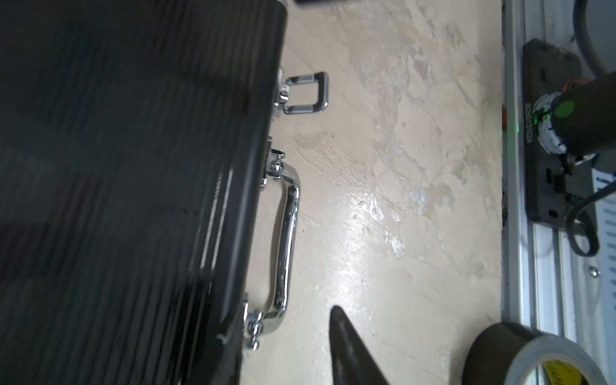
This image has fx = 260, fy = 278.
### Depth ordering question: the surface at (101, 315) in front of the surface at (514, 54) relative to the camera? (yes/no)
Yes.

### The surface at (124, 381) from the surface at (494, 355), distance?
0.239 m.

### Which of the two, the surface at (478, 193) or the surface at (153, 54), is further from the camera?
The surface at (478, 193).

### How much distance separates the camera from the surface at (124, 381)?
0.103 m.

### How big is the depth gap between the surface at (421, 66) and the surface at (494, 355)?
0.040 m.

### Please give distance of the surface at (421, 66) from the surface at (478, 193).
0.124 m.

